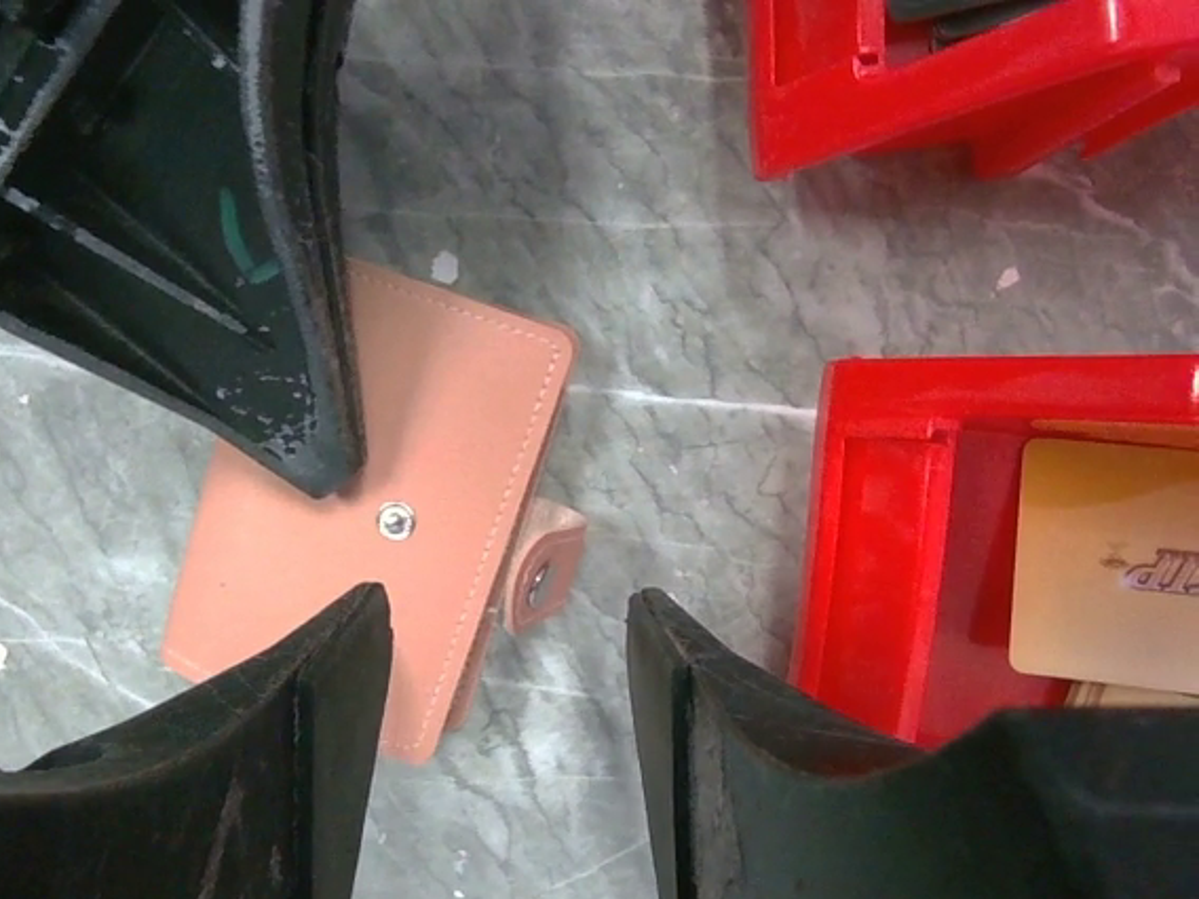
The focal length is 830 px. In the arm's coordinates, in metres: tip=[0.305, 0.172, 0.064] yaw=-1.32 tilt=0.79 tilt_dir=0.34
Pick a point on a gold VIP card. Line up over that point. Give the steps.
Gold VIP card: pixel (1107, 532)
Going straight down, the gripper lands at: (541, 559)
Error right in the image ≈ 0.128 m
Error up in the image ≈ 0.007 m
Image right, in the arm's axes = (cos(yaw), sin(yaw)) = (cos(-1.32), sin(-1.32)) = (0.248, -0.969)
Image up, in the arm's axes = (-sin(yaw), cos(yaw)) = (0.969, 0.248)
Move = error right × image right + error up × image up = 0.128 × (0.248, -0.969) + 0.007 × (0.969, 0.248) = (0.039, -0.122) m
Goal = tip + move = (0.305, 0.172) + (0.039, -0.122) = (0.344, 0.050) m
Length of the move = √(0.039² + (-0.122)²) = 0.128 m
Already lined up (within 0.02 m)? 0.128 ≥ 0.02, so no
